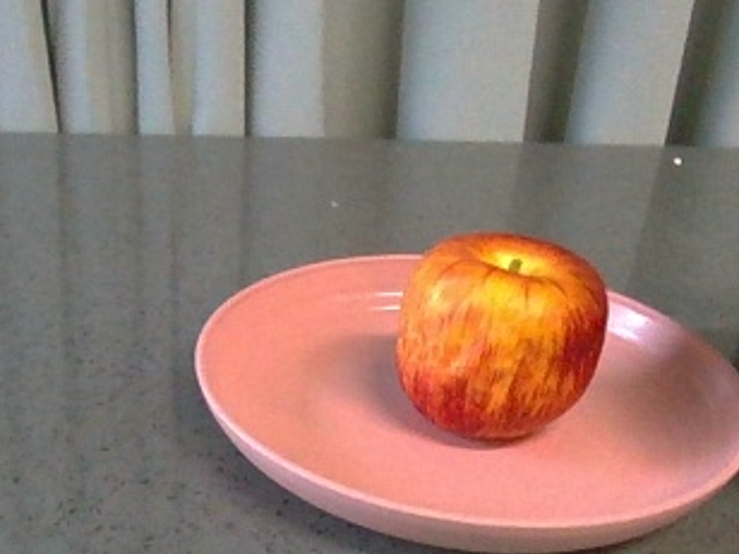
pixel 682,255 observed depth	56 cm.
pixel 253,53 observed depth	71 cm.
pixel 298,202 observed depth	60 cm.
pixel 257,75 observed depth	72 cm.
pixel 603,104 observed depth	76 cm.
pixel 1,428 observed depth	33 cm.
